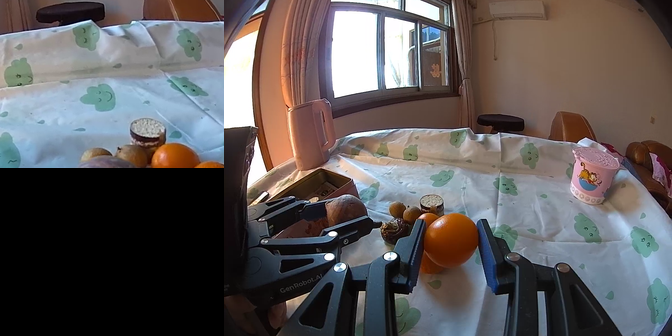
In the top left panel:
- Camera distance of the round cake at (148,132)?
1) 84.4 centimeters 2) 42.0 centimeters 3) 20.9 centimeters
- 3
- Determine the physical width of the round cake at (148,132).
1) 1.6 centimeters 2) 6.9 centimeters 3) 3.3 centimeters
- 3
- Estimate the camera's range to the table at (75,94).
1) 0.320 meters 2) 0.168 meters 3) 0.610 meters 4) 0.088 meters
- 1
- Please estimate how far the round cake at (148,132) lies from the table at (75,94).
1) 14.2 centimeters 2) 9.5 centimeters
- 1
